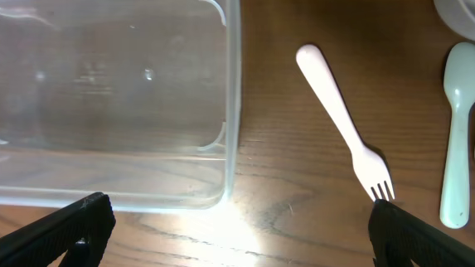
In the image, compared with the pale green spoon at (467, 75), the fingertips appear lower.
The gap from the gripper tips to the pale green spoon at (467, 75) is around 236 mm.
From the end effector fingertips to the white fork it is 185 mm.
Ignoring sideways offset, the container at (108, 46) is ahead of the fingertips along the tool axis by 199 mm.
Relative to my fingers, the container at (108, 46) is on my left.
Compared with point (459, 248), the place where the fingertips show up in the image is higher.
